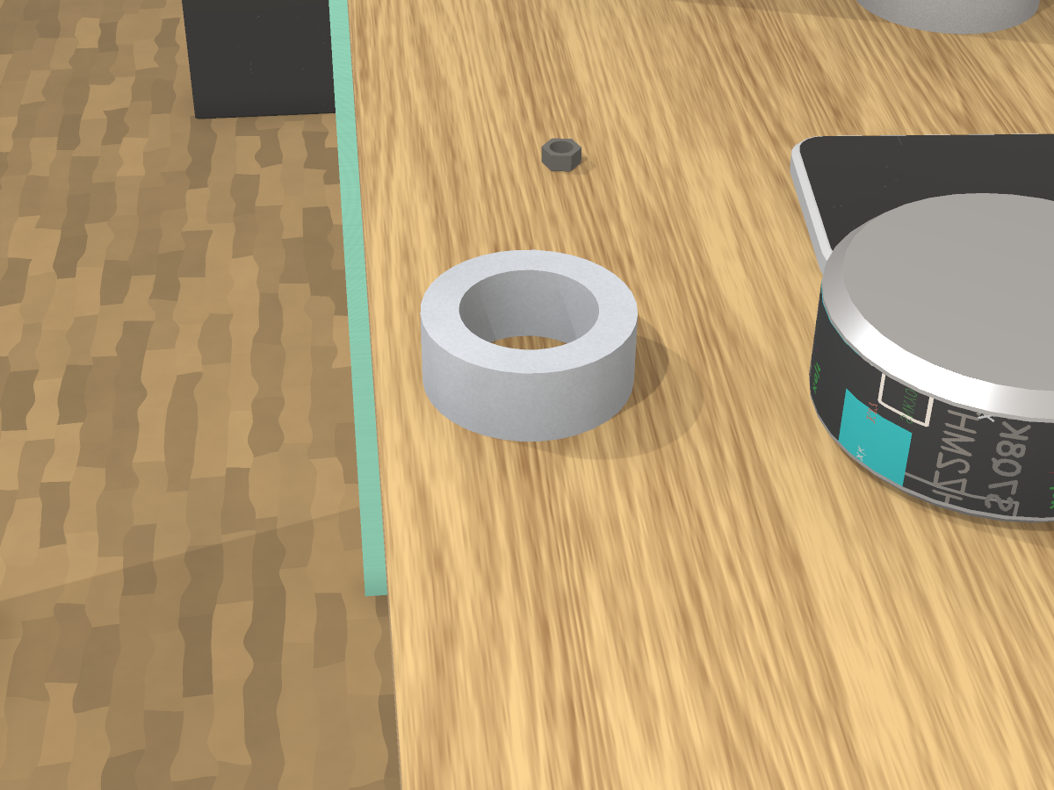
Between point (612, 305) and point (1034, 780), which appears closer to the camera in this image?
point (1034, 780)

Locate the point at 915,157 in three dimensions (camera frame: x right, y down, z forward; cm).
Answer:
(10.6, -6.5, 48.6)

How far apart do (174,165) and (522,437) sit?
2026mm

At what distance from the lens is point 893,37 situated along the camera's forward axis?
56.3cm

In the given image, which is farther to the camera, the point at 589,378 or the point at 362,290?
the point at 362,290

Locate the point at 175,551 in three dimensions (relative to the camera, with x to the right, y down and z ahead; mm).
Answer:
(-345, 154, 1753)

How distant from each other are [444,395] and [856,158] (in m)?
0.150

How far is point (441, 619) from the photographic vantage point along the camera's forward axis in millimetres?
355

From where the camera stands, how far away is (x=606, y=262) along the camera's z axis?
1.502 ft

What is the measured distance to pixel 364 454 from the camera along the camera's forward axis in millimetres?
1600

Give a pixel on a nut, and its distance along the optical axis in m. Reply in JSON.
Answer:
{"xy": [561, 154], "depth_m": 0.491}

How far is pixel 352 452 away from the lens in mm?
1878

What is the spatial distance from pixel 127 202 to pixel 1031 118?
187.6 cm

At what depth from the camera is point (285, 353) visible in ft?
6.617

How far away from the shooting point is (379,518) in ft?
5.407

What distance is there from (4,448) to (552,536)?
160.1cm

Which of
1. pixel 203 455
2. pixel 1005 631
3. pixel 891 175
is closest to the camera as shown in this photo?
pixel 1005 631

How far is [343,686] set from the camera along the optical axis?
1.612 m
